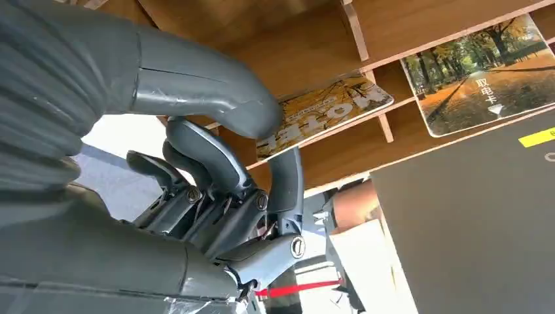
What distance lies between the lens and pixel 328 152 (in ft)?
0.579

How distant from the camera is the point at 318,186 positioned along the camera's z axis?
169mm

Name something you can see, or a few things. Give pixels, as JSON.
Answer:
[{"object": "box", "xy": [302, 53]}, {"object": "autumn-print card", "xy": [328, 110]}]

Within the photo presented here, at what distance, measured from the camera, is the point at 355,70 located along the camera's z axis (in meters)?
0.131

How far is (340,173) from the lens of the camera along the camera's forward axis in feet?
0.547

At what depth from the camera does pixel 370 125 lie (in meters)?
0.173

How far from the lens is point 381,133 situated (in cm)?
16.7
